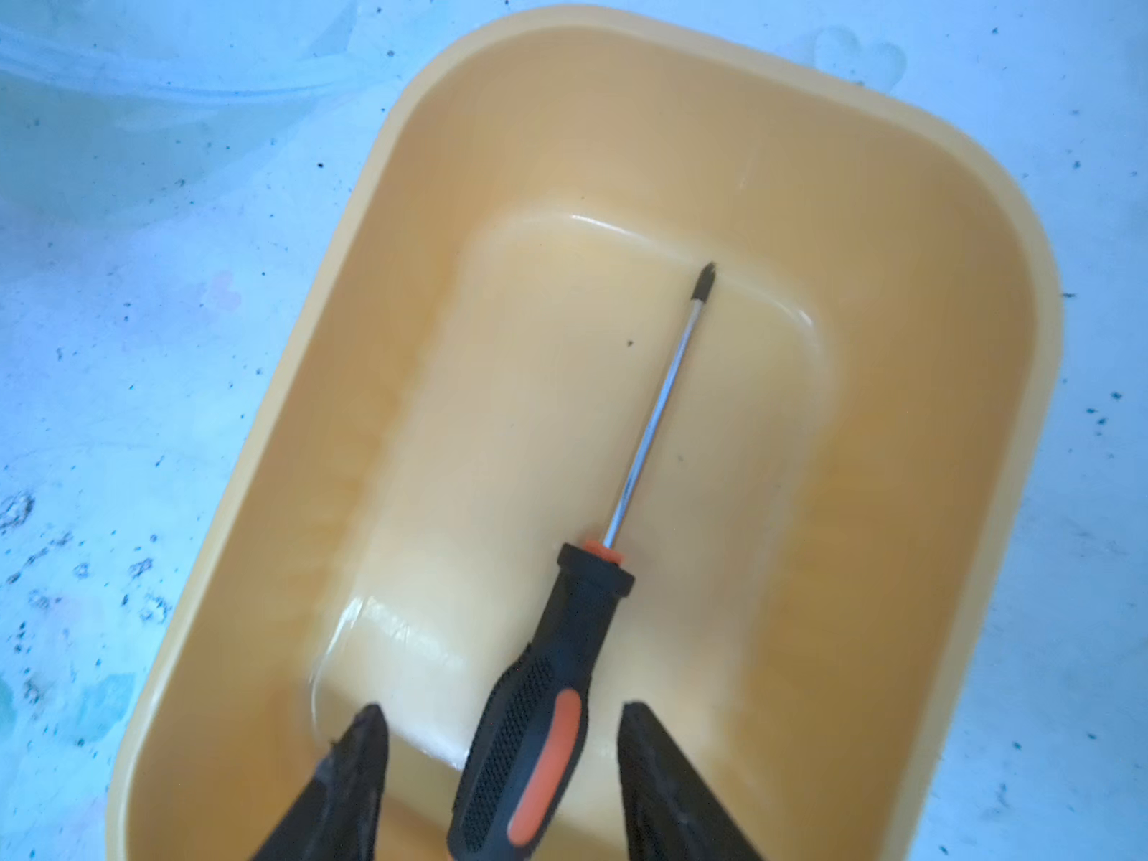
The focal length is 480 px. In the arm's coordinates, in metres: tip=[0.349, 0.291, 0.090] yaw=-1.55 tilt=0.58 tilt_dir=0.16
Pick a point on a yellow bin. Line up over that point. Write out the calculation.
Yellow bin: pixel (600, 151)
Where the gripper would land: (525, 632)
Gap right in the image ≈ 0.024 m
Gap up in the image ≈ 0.145 m
Image right, in the arm's axes = (cos(yaw), sin(yaw)) = (cos(-1.55), sin(-1.55)) = (0.021, -1.000)
Image up, in the arm's axes = (-sin(yaw), cos(yaw)) = (1.000, 0.021)
Move = gap right * image right + gap up * image up = 0.024 * (0.021, -1.000) + 0.145 * (1.000, 0.021) = (0.146, -0.021) m
Target = tip + move = (0.349, 0.291) + (0.146, -0.021) = (0.495, 0.270) m
Distance to move = sqrt(0.146^2 + (-0.021)^2) = 0.148 m
Lined up before the move (within 0.02 m)? 0.148 >= 0.02, so no
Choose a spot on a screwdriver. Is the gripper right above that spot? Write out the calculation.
Screwdriver: pixel (534, 722)
Where the gripper would land: (525, 632)
Gap right in the image ≈ 0.004 m
Gap up in the image ≈ -0.020 m
Image right, in the arm's axes = (cos(yaw), sin(yaw)) = (cos(-1.55), sin(-1.55)) = (0.021, -1.000)
Image up, in the arm's axes = (-sin(yaw), cos(yaw)) = (1.000, 0.021)
Move = gap right * image right + gap up * image up = 0.004 * (0.021, -1.000) + (-0.020) * (1.000, 0.021) = (-0.020, -0.004) m
Target = tip + move = (0.349, 0.291) + (-0.020, -0.004) = (0.329, 0.287) m
Distance to move = sqrt((-0.020)^2 + (-0.004)^2) = 0.02040 m
Lined up (within 0.02 m)? 0.02040 >= 0.02, so no
